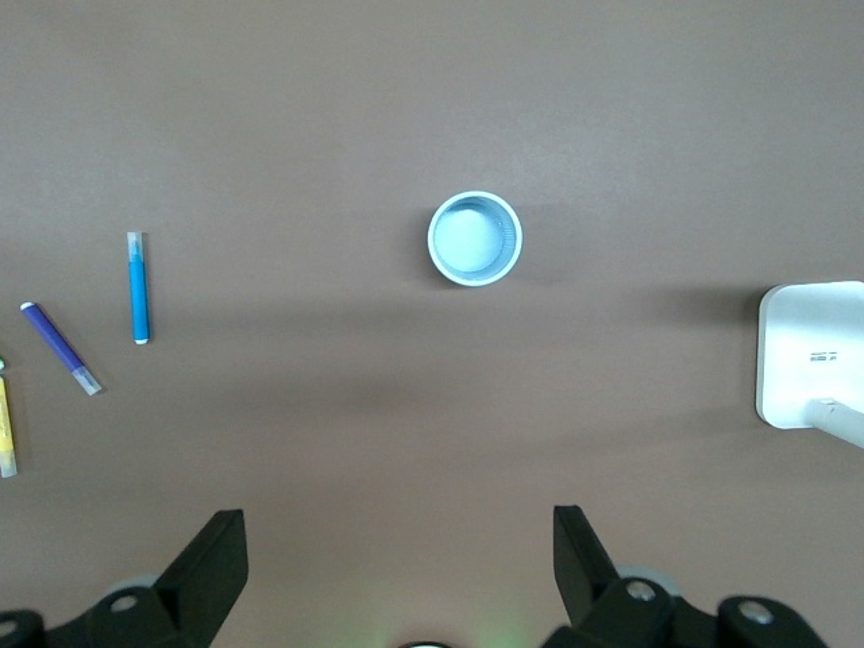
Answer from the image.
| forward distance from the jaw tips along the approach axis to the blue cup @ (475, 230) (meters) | 0.43 |
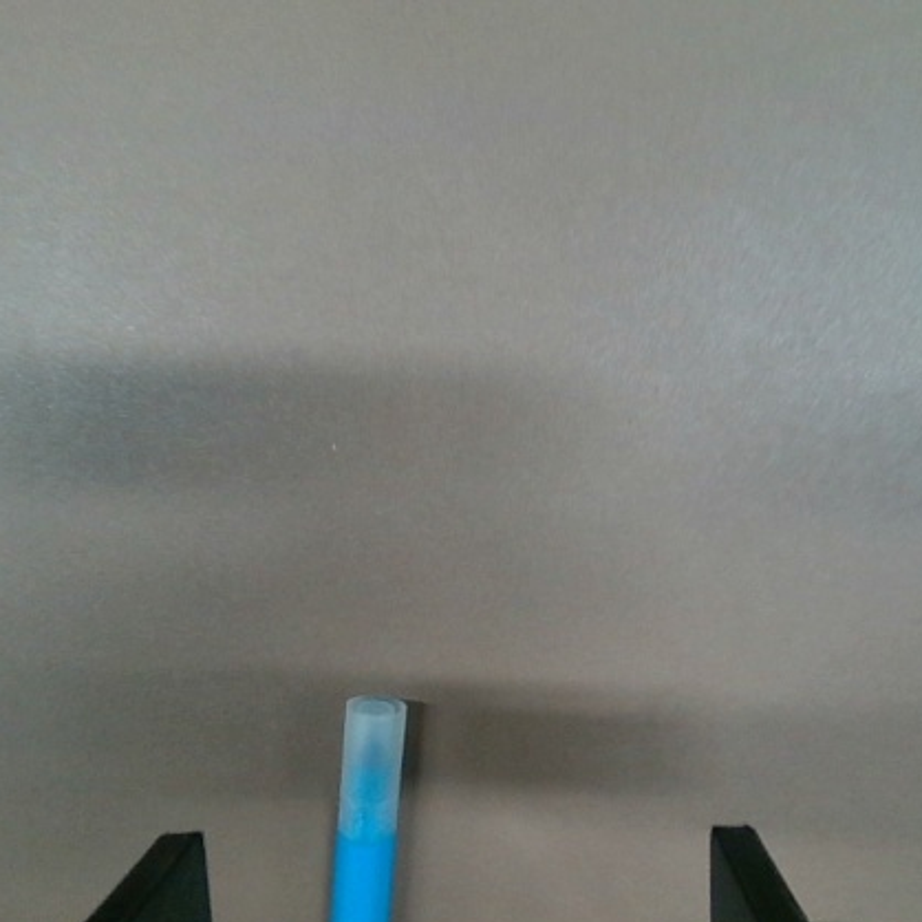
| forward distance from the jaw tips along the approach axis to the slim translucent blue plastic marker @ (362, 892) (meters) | 0.05 |
